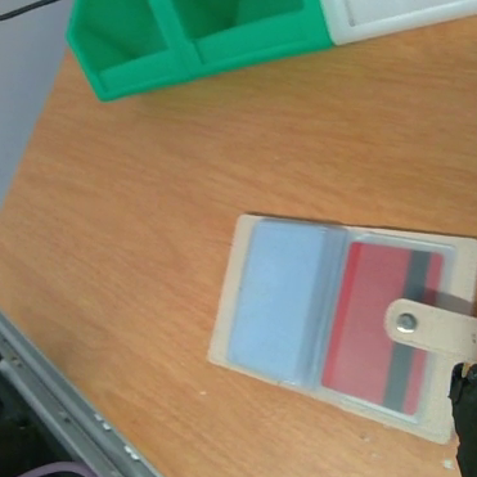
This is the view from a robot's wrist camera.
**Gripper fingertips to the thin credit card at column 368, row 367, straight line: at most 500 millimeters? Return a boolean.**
True

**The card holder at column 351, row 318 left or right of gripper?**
Right

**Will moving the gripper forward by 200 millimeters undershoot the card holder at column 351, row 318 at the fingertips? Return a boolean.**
False

